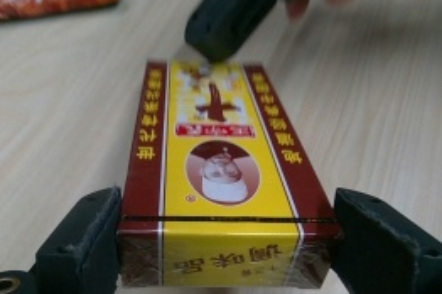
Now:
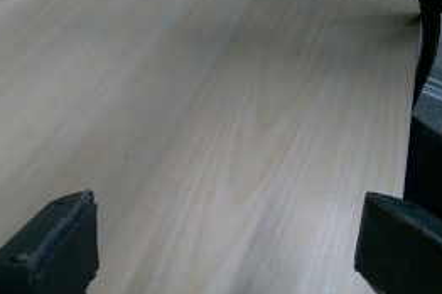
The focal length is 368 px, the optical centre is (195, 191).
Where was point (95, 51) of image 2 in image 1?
hidden
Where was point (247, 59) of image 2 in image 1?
hidden
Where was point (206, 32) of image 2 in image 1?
hidden
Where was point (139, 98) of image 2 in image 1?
hidden
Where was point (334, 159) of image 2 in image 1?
out of view
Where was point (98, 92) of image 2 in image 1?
hidden
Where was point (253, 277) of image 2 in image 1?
out of view
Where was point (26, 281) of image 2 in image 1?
on the gripper
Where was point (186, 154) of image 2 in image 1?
out of view
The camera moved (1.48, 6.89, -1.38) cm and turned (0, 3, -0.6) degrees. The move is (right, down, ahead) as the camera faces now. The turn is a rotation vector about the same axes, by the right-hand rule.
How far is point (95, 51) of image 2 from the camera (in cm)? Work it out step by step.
Match in image 1: hidden, so can't triangulate
Depth by eye ≈ 18.0 cm
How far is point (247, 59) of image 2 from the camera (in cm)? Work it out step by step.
Match in image 1: hidden, so can't triangulate
Depth by eye ≈ 19.3 cm
